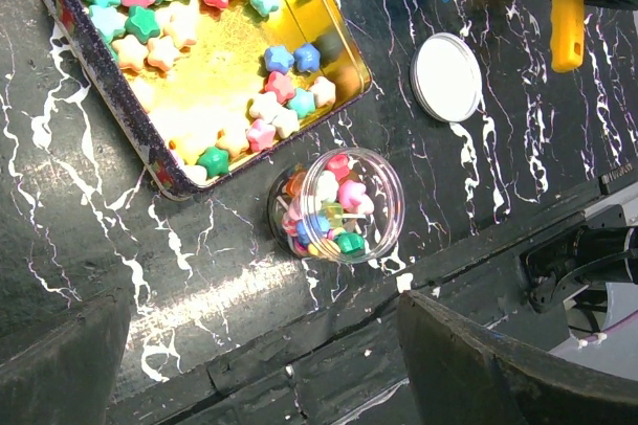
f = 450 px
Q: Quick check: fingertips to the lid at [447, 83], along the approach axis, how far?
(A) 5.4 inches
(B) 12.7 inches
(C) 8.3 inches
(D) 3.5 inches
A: (B)
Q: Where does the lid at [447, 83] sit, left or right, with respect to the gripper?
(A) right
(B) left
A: (A)
